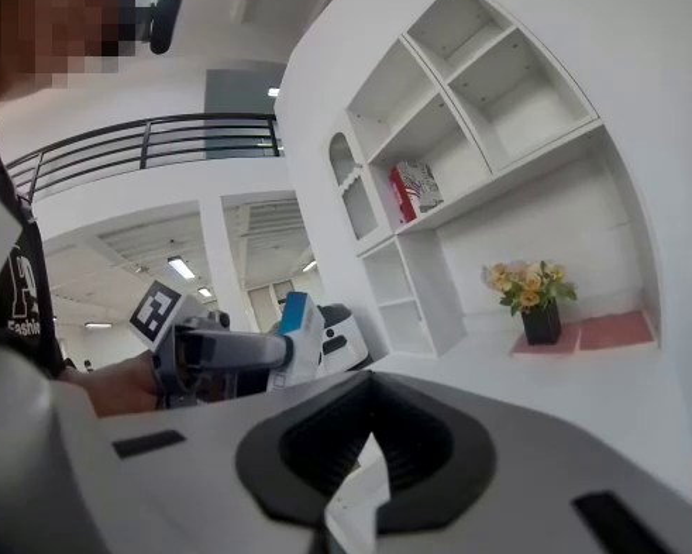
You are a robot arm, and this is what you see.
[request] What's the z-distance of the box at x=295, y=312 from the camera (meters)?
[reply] 0.2 meters.
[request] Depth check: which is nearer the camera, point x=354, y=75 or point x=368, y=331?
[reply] Point x=354, y=75.
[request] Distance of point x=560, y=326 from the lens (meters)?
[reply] 0.4 meters.
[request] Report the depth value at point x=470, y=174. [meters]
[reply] 0.7 meters.
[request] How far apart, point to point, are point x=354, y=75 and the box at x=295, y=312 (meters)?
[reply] 1.5 meters.
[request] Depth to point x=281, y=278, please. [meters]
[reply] 6.0 meters.
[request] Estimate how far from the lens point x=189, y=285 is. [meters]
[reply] 4.6 meters.
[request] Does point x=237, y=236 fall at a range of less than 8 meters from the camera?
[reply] Yes.
